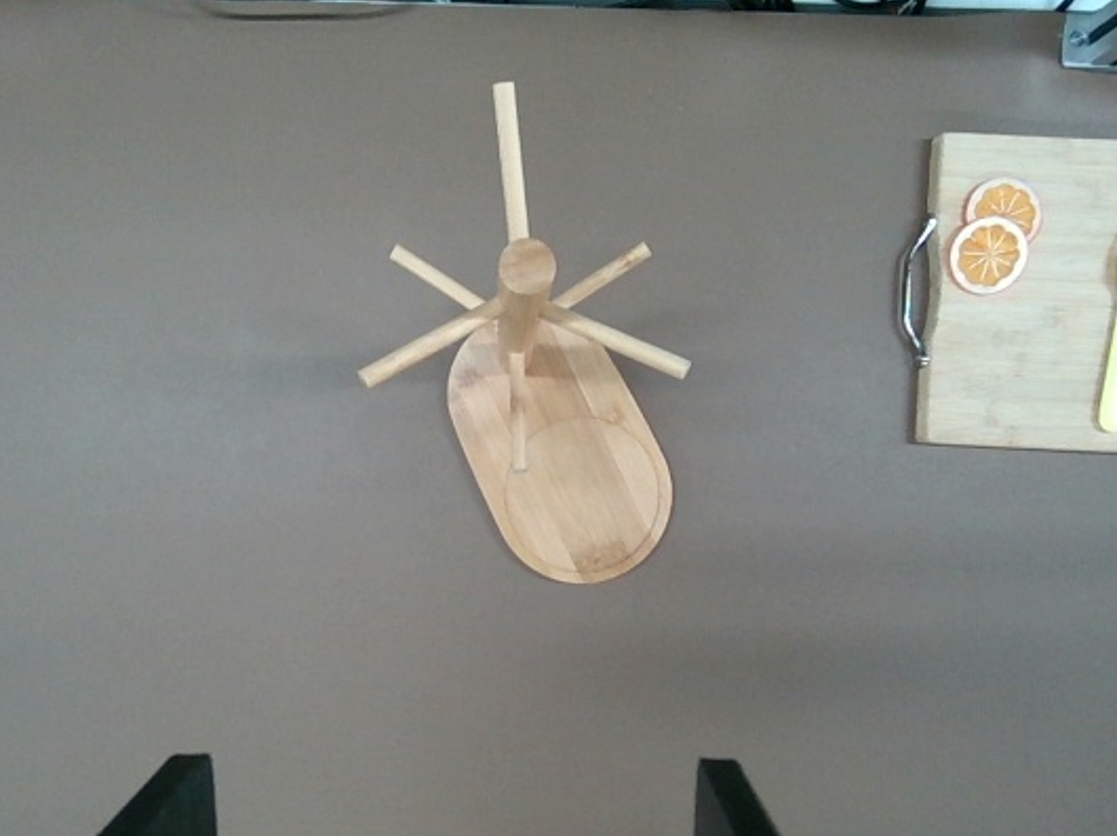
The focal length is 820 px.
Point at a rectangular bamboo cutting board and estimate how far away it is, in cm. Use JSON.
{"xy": [1012, 377], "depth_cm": 62.6}
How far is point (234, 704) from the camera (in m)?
0.64
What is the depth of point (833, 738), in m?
0.65
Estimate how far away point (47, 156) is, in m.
0.62
